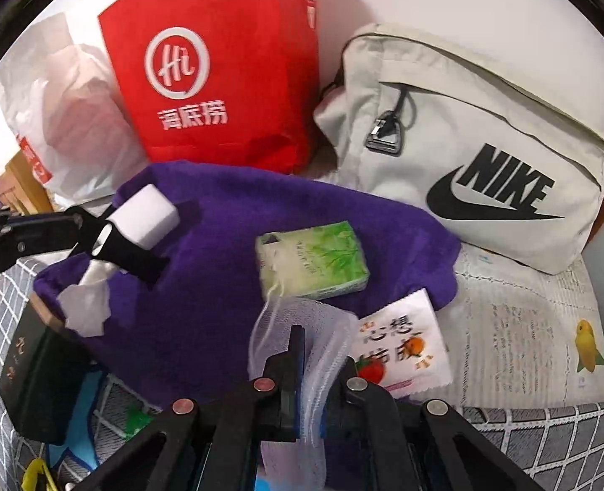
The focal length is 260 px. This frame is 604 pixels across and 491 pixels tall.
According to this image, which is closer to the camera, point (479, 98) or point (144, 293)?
point (479, 98)

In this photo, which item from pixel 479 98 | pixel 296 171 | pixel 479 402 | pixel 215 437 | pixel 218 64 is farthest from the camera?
pixel 296 171

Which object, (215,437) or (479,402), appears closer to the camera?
(215,437)

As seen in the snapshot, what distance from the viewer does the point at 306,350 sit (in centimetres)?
9.9

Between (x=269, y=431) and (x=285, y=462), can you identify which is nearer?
(x=269, y=431)

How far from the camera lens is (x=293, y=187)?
0.232 meters

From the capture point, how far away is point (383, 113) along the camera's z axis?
192 mm

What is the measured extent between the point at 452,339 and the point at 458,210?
0.346 feet

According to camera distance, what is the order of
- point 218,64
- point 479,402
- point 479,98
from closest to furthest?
point 479,402 < point 479,98 < point 218,64

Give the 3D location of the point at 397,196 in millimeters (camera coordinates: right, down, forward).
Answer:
(81, -43, 208)

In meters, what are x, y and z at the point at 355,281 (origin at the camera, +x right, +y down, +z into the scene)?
(0.037, 0.024, 0.173)

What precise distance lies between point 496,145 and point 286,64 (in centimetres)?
18.5

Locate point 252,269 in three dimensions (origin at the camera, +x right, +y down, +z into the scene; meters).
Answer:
(-0.040, 0.019, 0.207)

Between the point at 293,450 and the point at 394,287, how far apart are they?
124 millimetres

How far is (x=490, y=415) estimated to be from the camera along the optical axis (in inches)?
4.30

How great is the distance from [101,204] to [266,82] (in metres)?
0.314

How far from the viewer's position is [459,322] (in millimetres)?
169

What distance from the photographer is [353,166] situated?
8.81 inches

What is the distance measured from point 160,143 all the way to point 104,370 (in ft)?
0.879

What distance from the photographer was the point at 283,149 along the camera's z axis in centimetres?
25.4

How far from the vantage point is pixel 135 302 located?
7.61 inches

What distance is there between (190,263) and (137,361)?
98 mm

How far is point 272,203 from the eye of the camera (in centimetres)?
24.4
